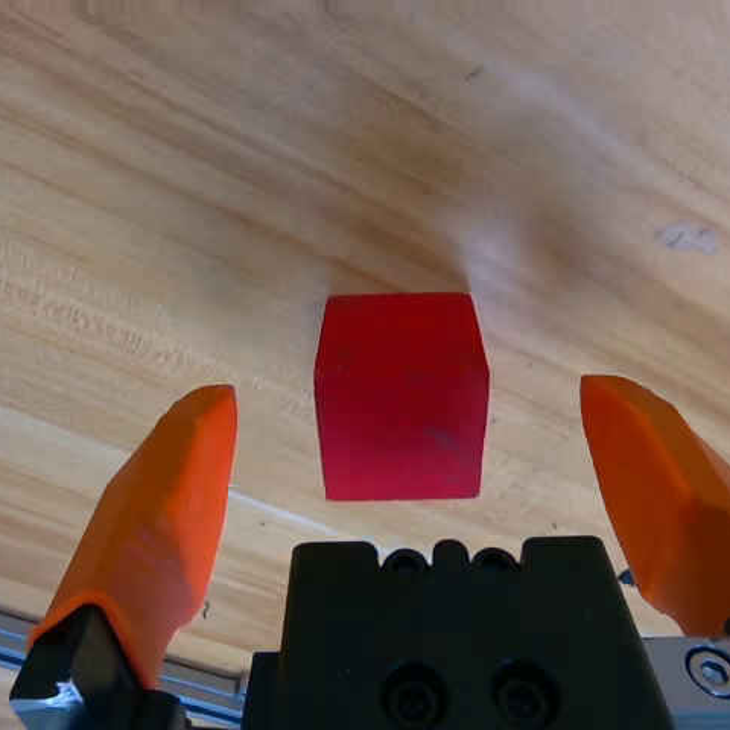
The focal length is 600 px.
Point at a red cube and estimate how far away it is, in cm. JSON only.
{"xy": [402, 371], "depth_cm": 13.1}
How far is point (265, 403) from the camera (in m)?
0.189
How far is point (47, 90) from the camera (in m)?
0.139
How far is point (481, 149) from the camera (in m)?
0.145
